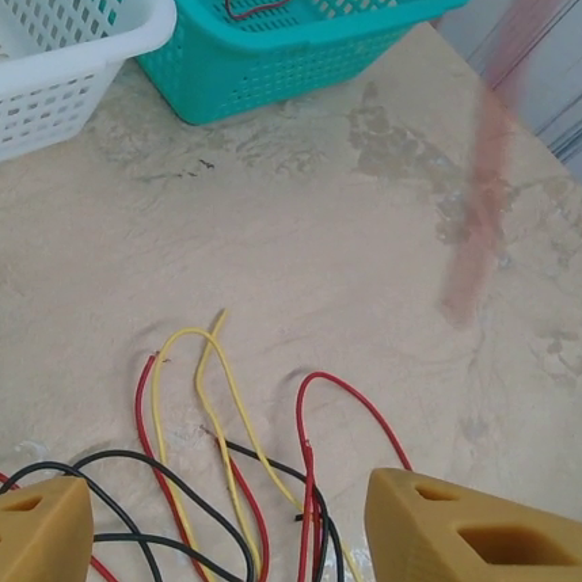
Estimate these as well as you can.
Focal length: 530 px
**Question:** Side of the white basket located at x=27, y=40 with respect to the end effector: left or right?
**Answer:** left

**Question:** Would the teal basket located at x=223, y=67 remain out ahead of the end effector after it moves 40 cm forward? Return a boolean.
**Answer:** false

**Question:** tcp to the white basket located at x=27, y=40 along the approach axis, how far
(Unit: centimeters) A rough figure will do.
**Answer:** 33 cm

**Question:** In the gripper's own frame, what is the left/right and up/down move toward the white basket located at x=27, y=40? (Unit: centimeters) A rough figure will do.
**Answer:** left by 13 cm / up by 8 cm

